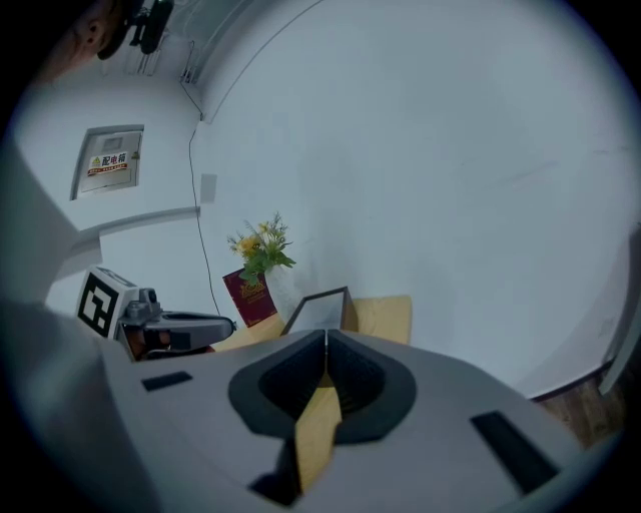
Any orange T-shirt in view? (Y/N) N
